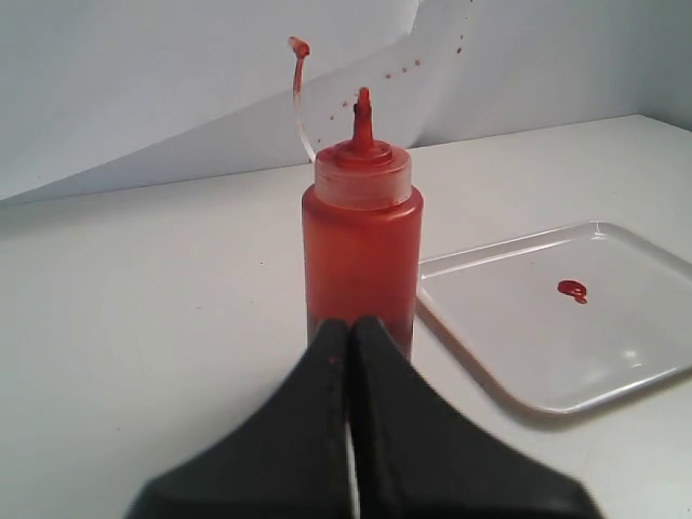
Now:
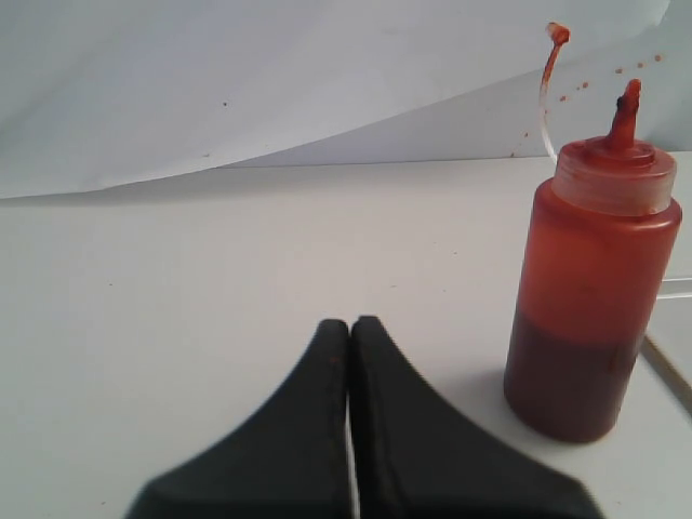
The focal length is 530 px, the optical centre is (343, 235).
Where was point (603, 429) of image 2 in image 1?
hidden
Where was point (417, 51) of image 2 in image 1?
[196, 66]
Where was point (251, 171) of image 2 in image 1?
[27, 207]
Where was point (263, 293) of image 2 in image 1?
[50, 343]
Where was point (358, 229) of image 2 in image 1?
[159, 254]
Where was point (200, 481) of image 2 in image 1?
on the gripper
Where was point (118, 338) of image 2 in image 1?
out of view
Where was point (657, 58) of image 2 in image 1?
[417, 63]
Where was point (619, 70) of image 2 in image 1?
[388, 75]
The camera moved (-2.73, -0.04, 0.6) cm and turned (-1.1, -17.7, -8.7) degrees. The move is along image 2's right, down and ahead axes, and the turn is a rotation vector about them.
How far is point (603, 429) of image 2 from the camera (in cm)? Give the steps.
Same point in image 1: hidden, so can't triangulate
Depth ≈ 29.6 cm
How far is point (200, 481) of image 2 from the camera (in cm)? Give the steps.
Same point in image 1: it moves with the camera, so can't triangulate
Depth ≈ 6.1 cm
